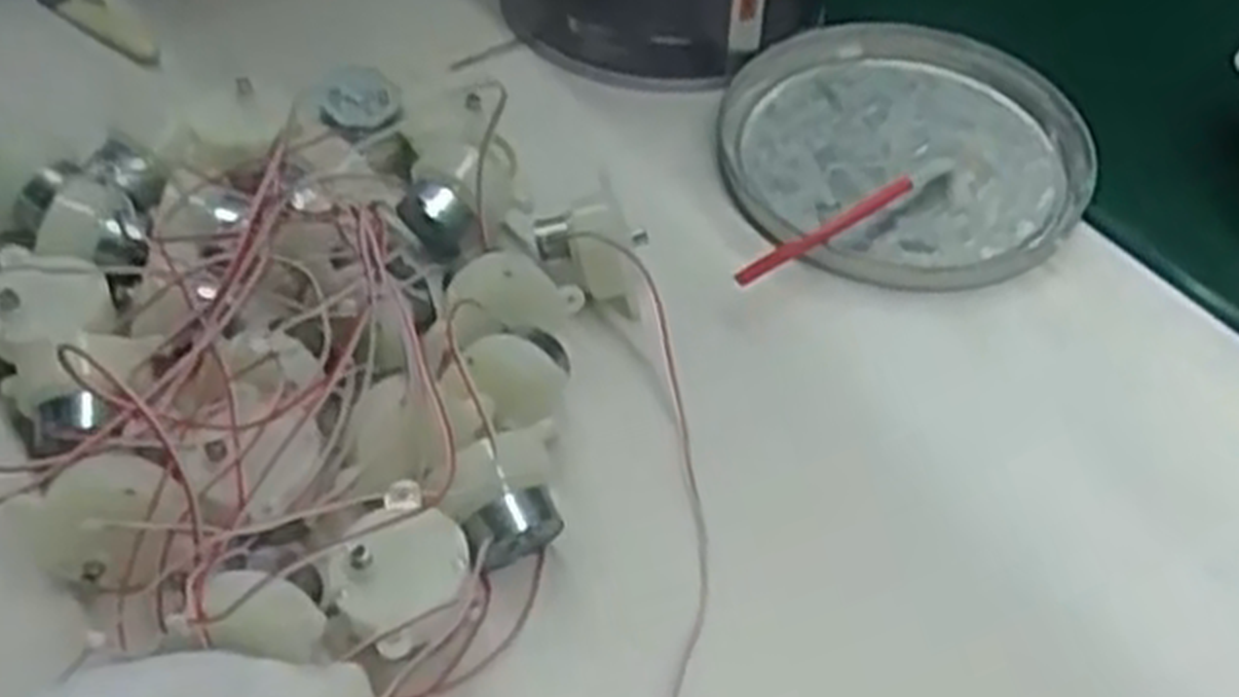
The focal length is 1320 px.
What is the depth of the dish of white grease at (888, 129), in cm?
47.3
